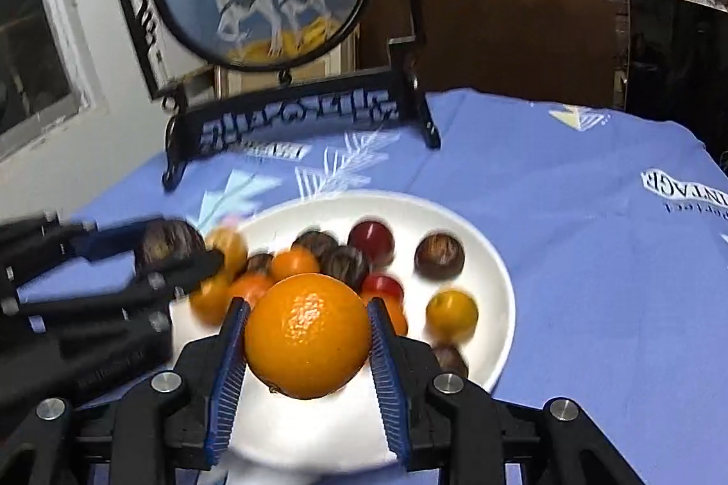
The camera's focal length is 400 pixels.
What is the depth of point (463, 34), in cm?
104.2
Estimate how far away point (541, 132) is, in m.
0.479
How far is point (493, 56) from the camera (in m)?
1.022
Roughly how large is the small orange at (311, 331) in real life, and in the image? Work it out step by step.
Physical size ≈ 3.6 cm
Endpoints: (262, 381), (353, 291)
Apparent size = √((353 − 262)² + (381 − 291)²) = 128 px
